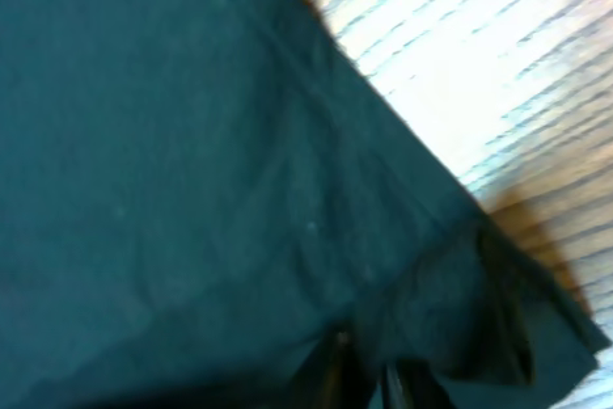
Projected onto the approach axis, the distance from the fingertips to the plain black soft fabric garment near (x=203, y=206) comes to 9.8 centimeters.
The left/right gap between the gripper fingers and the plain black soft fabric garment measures 7.1 centimeters to the left.
